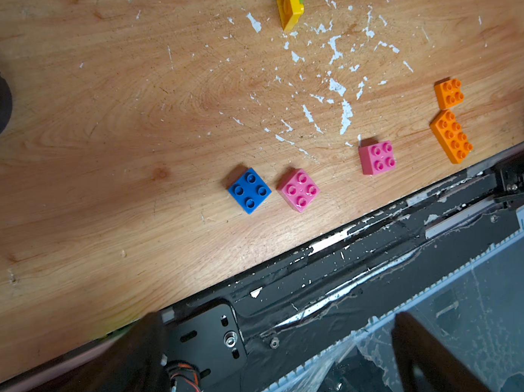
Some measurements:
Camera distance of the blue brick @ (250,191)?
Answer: Approximately 25cm.
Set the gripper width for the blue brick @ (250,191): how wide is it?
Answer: Approximately 3cm.
